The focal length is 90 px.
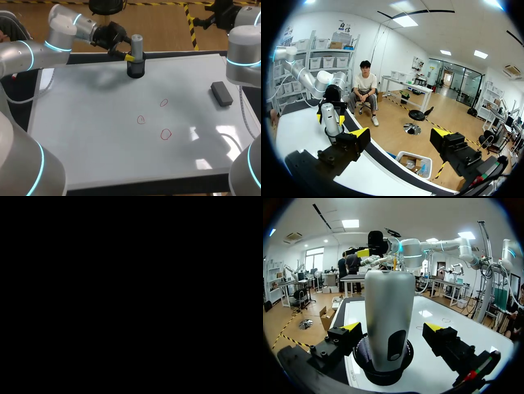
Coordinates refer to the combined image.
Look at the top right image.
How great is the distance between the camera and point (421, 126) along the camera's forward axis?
1.856 metres

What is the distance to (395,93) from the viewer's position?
3.801 meters

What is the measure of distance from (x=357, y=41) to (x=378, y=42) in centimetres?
136.4

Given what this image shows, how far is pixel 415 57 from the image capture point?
4447 millimetres

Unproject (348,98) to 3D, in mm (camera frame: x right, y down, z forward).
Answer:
(-1281, -3, 1917)

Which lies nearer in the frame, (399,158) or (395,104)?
(399,158)

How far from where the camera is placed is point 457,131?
1.758 meters

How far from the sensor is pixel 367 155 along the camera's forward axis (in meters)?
0.277

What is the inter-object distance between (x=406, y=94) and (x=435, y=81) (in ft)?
13.102

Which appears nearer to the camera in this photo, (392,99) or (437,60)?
(392,99)

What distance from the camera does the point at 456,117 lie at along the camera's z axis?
256.3cm

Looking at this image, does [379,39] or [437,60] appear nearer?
[379,39]

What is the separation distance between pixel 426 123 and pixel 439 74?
15.504ft

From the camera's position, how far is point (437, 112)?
272.6 cm

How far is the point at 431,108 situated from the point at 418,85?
1023 mm

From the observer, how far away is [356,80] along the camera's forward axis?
149.8 cm

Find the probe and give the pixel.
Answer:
(329, 116)

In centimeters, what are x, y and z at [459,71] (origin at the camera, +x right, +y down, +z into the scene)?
(426.4, -187.9, 476.0)
